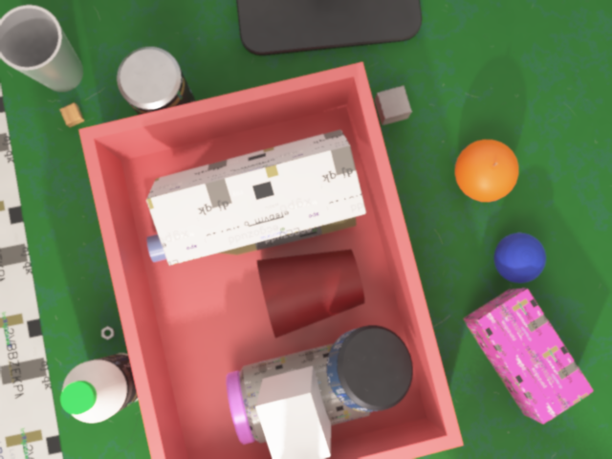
The cup at (309, 288) appears at a camera distance of 779 mm.
Taking depth into account, the cup at (309, 288) and the ball at (519, 257) are 236 mm apart.
The scene depth at the spot at (354, 283) is 786 mm.
Taking depth into account, the block at (72, 115) and the spot at (414, 244) are 429 mm apart.
The estimated depth of the ball at (519, 257) from the camera is 814 mm.
